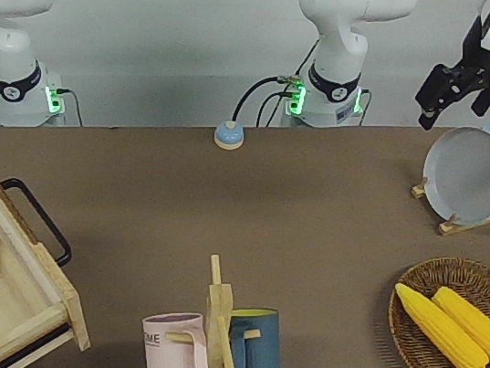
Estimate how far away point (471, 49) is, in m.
0.686
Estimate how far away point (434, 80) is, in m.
0.714
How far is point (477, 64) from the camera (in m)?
0.687
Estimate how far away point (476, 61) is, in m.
0.685
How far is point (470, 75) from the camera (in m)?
0.707
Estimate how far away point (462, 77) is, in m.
0.708
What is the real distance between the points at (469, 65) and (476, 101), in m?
0.126
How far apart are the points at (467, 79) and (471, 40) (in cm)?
5.1
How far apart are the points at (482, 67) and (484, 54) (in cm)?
1.7
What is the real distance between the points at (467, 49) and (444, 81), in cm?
4.6
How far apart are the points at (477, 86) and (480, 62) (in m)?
0.042
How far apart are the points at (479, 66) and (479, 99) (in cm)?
12.5
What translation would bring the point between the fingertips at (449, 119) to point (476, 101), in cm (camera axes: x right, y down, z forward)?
4.0, -2.5, 0.0
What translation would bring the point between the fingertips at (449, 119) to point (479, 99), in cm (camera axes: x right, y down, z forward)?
4.0, -2.6, -0.5
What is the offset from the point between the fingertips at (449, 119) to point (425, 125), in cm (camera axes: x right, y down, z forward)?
-4.5, 1.4, -2.4
